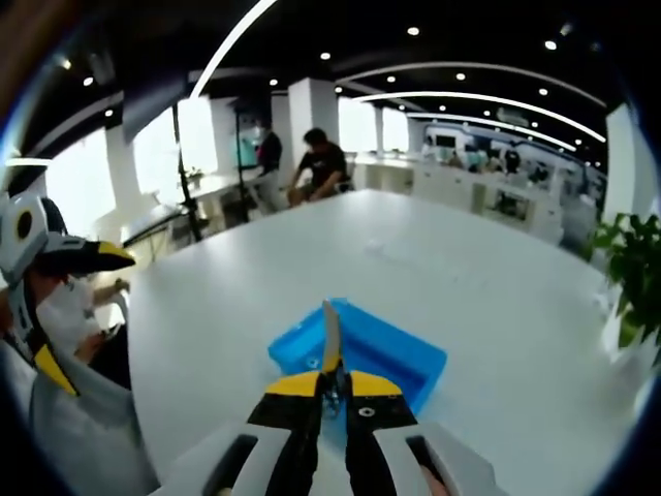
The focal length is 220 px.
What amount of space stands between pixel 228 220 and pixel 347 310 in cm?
261.5

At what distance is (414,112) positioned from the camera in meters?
4.693

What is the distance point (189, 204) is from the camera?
75.0 cm

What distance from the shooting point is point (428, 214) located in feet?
2.515

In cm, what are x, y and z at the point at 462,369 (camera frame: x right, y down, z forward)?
(17.2, 14.0, 23.2)

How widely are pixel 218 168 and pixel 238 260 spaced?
3.872m

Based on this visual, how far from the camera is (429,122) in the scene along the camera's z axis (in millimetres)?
4656

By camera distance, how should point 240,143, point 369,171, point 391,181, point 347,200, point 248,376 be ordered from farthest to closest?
point 391,181
point 369,171
point 240,143
point 347,200
point 248,376

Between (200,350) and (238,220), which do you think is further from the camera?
(238,220)

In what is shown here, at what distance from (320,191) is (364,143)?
143.47 inches

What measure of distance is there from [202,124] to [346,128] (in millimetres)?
3044

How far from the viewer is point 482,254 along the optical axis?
490mm

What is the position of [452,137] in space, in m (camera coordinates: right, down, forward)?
(2.565, -2.718, 3.621)

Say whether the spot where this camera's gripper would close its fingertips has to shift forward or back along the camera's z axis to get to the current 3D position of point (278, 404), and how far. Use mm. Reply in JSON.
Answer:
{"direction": "back", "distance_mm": 59}

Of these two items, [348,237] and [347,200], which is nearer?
[348,237]

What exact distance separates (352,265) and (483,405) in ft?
1.213

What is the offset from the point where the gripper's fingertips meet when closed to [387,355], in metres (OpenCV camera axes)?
(0.066, 0.056, 0.133)

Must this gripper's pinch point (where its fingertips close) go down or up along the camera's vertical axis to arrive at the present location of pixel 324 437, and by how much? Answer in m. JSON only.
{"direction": "down", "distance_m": 0.119}

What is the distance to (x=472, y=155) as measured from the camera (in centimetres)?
377.8

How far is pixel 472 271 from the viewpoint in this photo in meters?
0.428

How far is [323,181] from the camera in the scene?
201.8 cm

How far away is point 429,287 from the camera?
0.391m

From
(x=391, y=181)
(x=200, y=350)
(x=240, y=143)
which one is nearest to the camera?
(x=200, y=350)

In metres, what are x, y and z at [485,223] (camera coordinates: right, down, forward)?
(0.593, -0.158, 0.692)

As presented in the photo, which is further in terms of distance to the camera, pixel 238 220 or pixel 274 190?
pixel 238 220

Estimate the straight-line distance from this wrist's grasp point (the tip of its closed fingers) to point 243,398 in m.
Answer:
0.177

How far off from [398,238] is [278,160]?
2.144 metres
